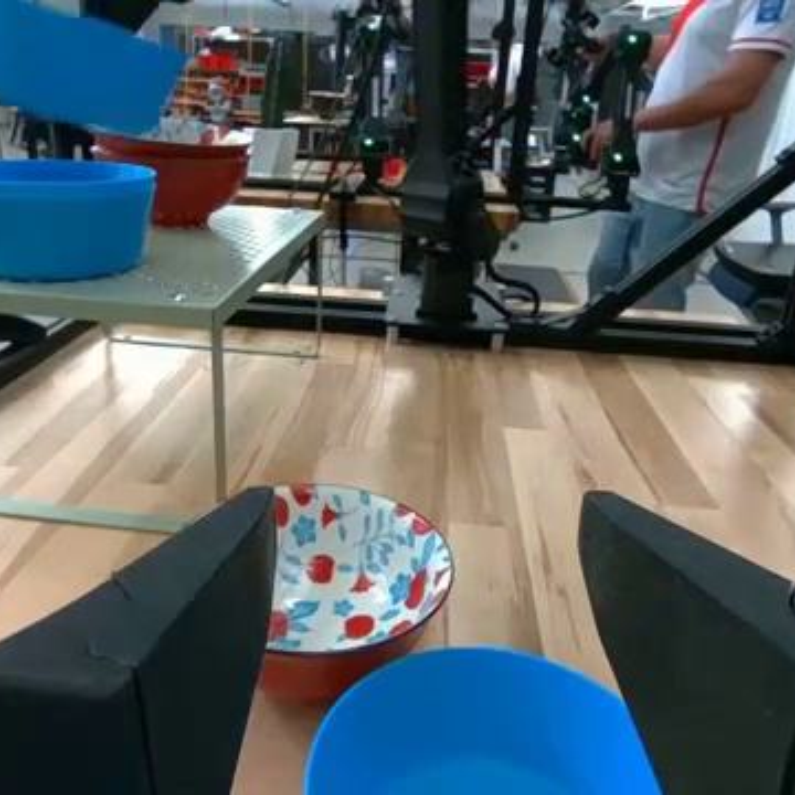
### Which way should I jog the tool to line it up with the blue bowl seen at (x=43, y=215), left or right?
left

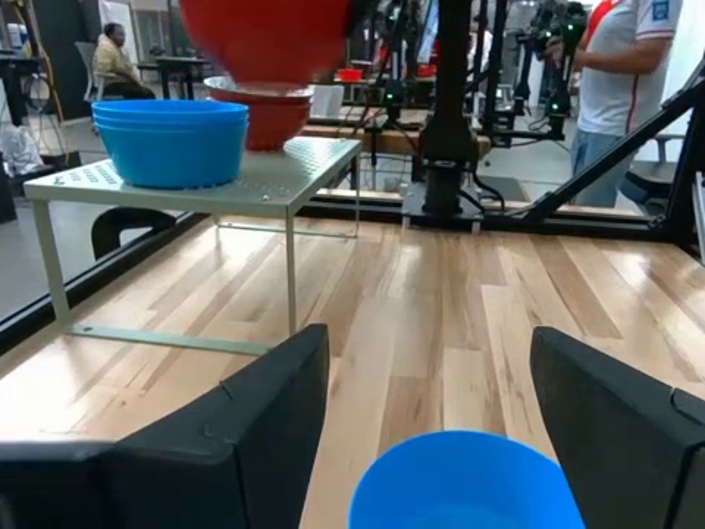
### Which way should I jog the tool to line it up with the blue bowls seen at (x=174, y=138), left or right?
left

